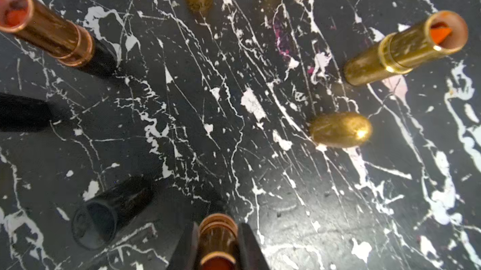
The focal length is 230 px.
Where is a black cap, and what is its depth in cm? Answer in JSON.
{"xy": [111, 212], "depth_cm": 10.2}
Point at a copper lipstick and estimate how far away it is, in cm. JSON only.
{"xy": [216, 264], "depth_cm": 7.8}
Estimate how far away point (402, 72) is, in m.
0.109
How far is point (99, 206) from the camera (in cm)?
10.1
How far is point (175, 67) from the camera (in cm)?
14.5
